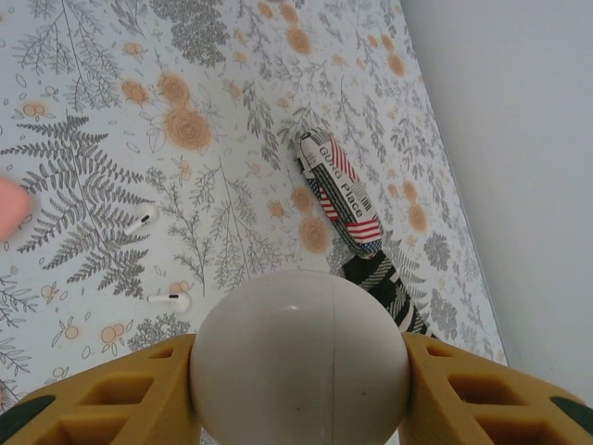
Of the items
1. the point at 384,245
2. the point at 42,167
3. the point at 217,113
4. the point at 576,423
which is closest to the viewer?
the point at 576,423

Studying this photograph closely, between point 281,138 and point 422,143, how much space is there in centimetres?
28.1

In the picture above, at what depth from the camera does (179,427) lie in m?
0.07

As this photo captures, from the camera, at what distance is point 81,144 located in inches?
11.63

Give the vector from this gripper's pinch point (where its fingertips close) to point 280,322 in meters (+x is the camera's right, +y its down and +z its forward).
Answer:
(-0.004, -0.014, -0.020)

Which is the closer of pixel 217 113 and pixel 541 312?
pixel 217 113

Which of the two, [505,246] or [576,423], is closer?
[576,423]

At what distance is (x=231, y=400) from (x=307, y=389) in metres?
0.02

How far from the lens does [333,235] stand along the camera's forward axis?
42.7cm

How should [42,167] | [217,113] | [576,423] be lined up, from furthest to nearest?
[217,113], [42,167], [576,423]

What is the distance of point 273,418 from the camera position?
7.5 centimetres

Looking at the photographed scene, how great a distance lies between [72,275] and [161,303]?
6.9 centimetres

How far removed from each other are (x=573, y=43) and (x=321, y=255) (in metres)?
0.48

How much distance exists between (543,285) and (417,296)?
245 mm

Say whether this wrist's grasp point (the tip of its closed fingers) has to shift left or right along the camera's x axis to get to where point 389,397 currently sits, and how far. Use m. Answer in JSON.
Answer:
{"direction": "right", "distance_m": 0.019}

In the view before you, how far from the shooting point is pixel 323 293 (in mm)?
78

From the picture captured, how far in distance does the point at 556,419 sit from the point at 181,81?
1.262 feet

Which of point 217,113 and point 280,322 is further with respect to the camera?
point 217,113

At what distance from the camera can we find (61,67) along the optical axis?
0.30m

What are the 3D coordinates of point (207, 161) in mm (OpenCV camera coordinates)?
(-89, -59, 357)

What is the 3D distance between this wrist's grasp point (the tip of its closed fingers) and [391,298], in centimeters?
36.3

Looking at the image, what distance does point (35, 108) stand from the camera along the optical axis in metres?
0.28

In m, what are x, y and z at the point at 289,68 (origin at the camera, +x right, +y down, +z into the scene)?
(-0.010, -0.193, 0.456)

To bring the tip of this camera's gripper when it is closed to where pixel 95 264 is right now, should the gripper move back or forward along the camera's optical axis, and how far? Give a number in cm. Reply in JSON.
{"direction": "forward", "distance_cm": 18.6}

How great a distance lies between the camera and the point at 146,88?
0.34 m

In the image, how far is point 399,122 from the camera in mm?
565

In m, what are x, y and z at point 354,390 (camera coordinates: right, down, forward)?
(0.012, 0.034, 0.074)
